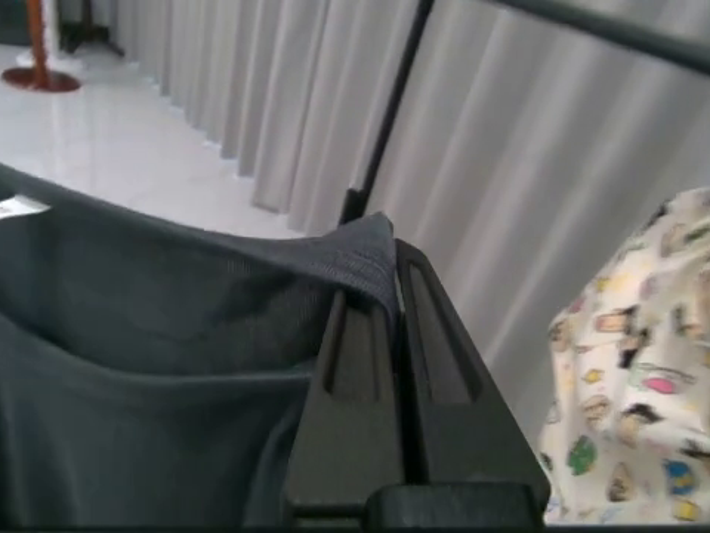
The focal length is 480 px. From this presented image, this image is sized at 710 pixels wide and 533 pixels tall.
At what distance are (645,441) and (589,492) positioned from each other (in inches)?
6.04

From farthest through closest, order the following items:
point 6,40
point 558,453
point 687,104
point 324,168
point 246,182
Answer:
point 6,40, point 246,182, point 324,168, point 687,104, point 558,453

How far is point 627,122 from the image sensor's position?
3.583ft

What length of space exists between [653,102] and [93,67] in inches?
129.43

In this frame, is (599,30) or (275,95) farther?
(275,95)

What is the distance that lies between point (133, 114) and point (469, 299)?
220.7cm

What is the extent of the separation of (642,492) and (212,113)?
2.566 m

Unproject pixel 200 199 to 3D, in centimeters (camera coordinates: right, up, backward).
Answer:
(-70.4, 30.7, -216.7)

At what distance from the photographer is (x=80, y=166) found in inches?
83.82

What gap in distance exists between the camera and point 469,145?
4.635 feet

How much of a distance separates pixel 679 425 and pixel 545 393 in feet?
3.110

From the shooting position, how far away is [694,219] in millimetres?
583

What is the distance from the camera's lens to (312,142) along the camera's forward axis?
193.8cm

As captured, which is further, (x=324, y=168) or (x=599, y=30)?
(x=324, y=168)

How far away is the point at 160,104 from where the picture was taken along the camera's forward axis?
2885 millimetres

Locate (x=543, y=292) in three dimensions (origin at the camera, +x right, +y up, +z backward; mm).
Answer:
(514, -70, -1330)

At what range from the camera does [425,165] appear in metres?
1.567

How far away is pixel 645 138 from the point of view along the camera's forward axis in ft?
3.524

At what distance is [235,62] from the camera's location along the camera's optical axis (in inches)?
90.28

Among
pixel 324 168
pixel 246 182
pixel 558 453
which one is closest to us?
pixel 558 453

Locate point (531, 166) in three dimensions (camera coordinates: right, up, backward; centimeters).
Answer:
(46.9, 26.7, -129.3)

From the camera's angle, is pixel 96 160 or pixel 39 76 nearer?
pixel 96 160

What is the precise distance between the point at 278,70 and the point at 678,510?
1.958m
